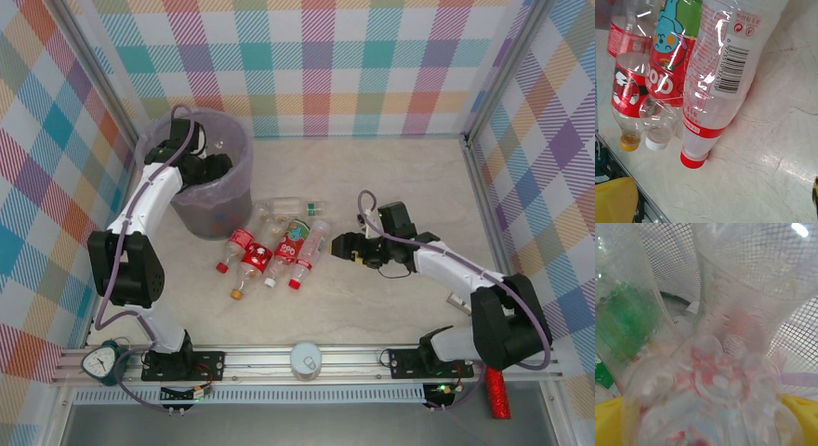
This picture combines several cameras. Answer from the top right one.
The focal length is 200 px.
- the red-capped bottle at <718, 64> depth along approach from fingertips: 8 cm.
